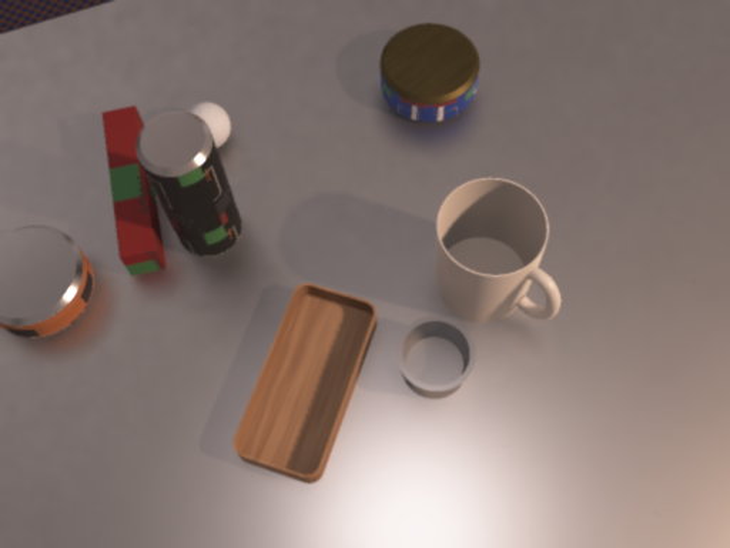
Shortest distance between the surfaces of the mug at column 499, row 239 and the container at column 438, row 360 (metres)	0.015
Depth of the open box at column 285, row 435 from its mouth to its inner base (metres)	0.019
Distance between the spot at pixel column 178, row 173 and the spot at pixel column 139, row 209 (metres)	0.114
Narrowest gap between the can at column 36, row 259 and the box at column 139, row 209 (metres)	0.029
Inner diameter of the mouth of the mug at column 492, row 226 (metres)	0.075
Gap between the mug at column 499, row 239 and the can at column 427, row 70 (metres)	0.114
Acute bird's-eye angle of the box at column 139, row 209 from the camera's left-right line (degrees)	77
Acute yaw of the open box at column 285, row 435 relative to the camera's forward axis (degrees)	23
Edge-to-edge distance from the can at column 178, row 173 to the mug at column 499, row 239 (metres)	0.160
